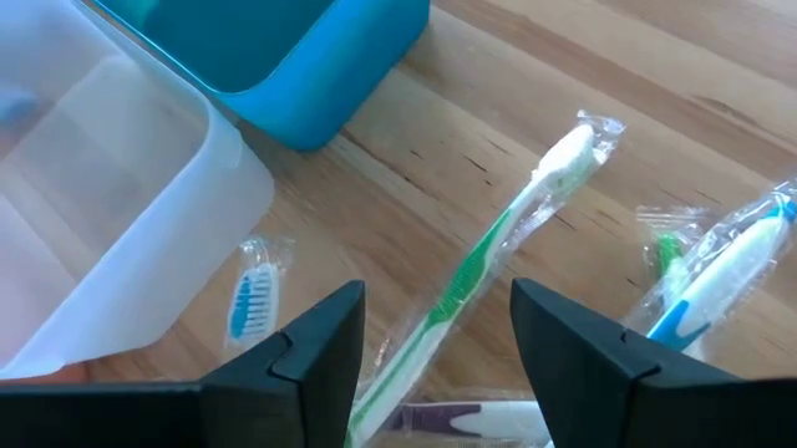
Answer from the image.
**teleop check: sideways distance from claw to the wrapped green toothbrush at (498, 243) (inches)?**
1.1 inches right

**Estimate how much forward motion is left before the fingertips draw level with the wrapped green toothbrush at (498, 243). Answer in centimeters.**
6.5 centimeters

